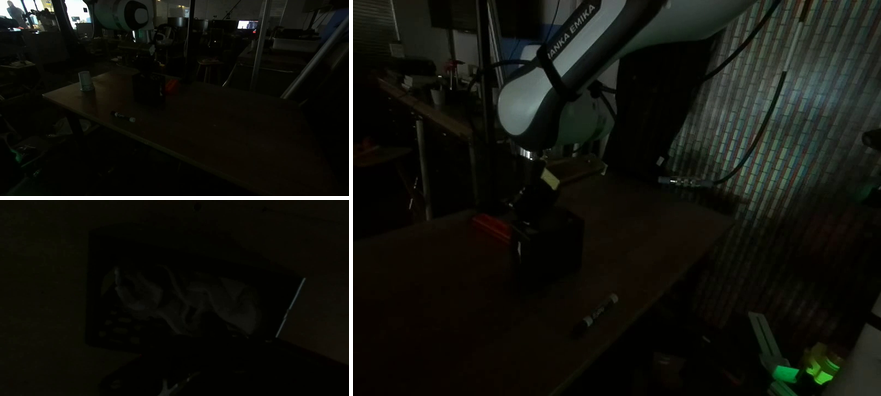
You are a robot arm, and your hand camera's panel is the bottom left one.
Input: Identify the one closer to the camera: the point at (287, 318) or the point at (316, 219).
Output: The point at (316, 219)
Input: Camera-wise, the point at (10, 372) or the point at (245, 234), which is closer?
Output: The point at (245, 234)
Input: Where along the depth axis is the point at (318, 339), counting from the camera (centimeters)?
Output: 30 centimetres
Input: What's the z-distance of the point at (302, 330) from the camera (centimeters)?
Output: 30 centimetres
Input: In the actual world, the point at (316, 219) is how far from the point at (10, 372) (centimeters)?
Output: 48 centimetres
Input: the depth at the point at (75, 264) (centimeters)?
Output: 25 centimetres
